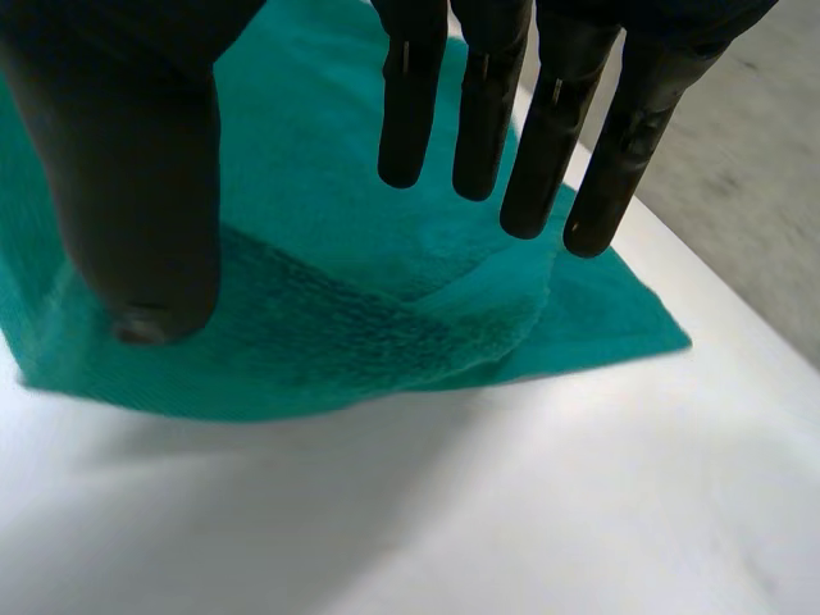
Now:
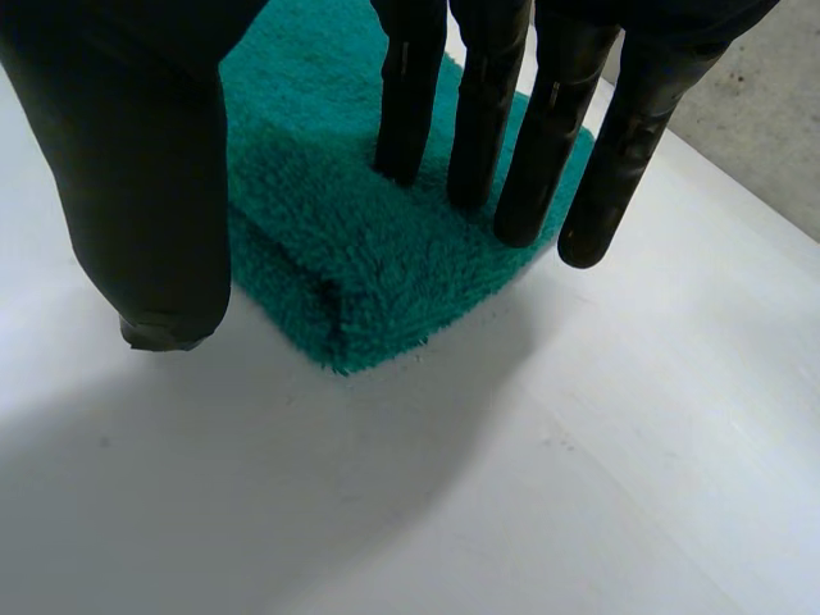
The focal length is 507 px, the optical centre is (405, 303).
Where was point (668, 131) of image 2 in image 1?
[659, 220]
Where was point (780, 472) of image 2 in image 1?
[643, 593]
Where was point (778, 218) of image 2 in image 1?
[755, 320]
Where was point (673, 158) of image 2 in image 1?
[652, 250]
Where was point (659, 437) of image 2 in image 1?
[518, 546]
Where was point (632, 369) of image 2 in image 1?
[514, 474]
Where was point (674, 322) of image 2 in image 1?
[582, 428]
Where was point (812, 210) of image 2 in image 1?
[791, 317]
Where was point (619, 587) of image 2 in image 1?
out of view
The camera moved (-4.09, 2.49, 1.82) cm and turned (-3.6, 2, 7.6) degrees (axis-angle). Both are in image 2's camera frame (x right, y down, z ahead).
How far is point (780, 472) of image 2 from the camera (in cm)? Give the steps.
Match in image 1: (643, 593)
Lens distortion: small
Without the rotation = (643, 593) rotated by (3.6, -2, -7.6) degrees = (647, 517)
Disparity in x = 647 - 780 = -133 px
Pixels from centre = 647 - 405 = 242 px
Depth = (focal length * move right - pixels from centre * move ahead) / disparity = (507 * (-4.09) - 242 * 1.82) / (-133) = (-2073.63 - 440.44) / (-133) = -2514.07 / (-133) = 18.9 cm
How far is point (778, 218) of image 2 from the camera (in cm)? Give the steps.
Match in image 1: (755, 320)
Lens distortion: small
Without the rotation = (755, 320) rotated by (3.6, -2, -7.6) degrees = (728, 244)
Disparity in x = 728 - 778 = -50 px
Pixels from centre = 728 - 405 = 323 px
Depth = (focal length * move right - pixels from centre * move ahead) / disparity = (507 * (-4.09) - 323 * 1.82) / (-50) = (-2073.63 - 587.86) / (-50) = -2661.49 / (-50) = 53.2 cm
